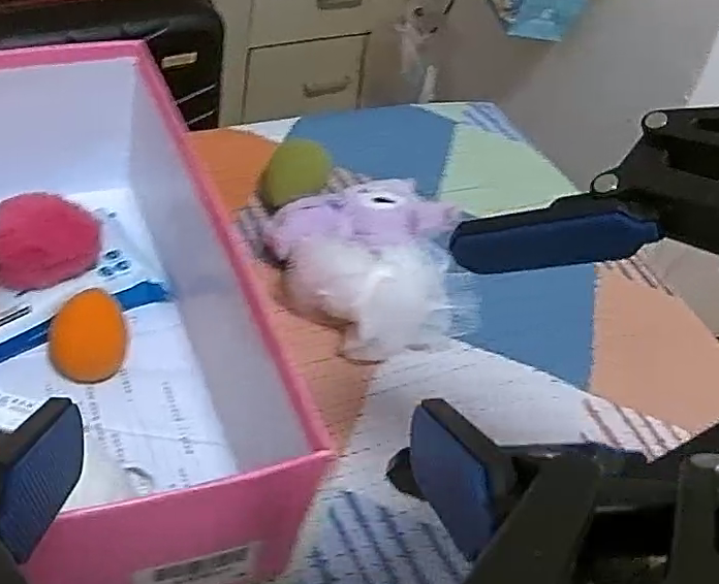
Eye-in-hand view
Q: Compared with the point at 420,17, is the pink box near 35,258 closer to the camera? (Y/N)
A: Y
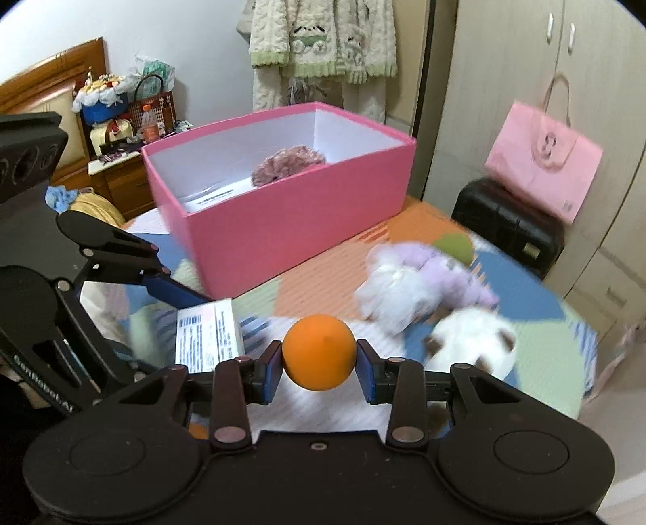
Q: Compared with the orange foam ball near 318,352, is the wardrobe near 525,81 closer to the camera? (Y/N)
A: N
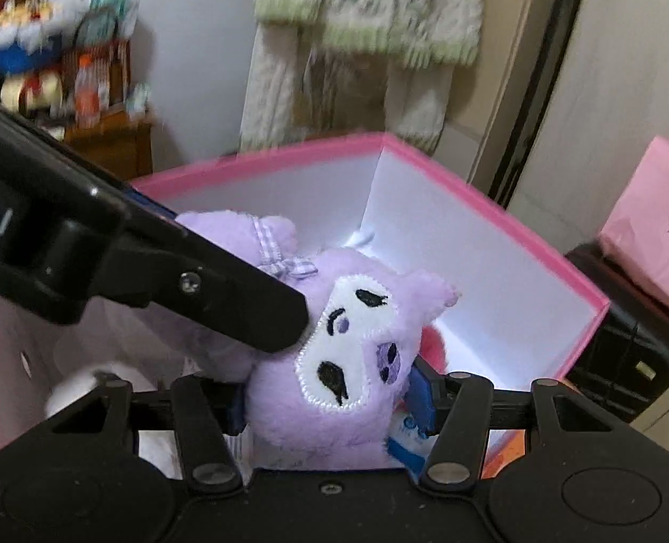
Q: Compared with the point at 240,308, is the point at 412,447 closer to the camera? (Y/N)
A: N
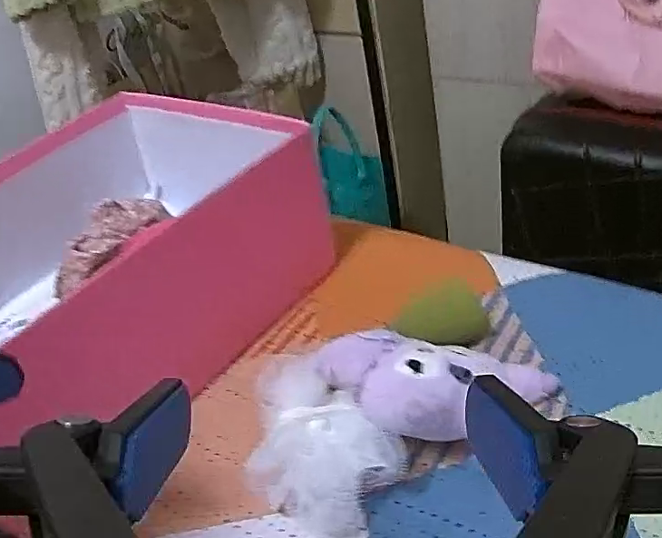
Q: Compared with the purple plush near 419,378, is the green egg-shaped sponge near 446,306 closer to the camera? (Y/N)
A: N
